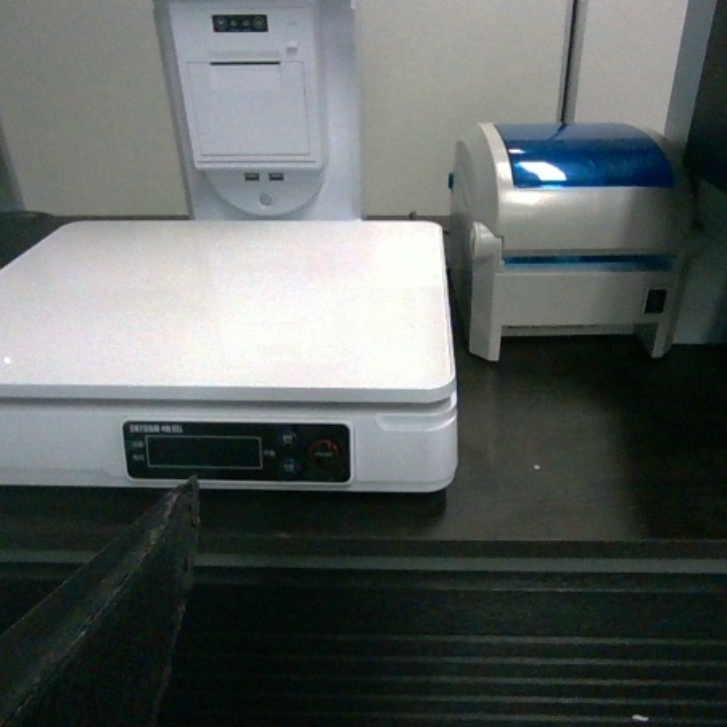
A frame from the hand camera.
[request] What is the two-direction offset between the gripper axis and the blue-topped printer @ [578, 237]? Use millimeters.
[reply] right 126, down 102
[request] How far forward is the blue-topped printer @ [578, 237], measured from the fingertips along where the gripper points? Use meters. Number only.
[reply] 0.404
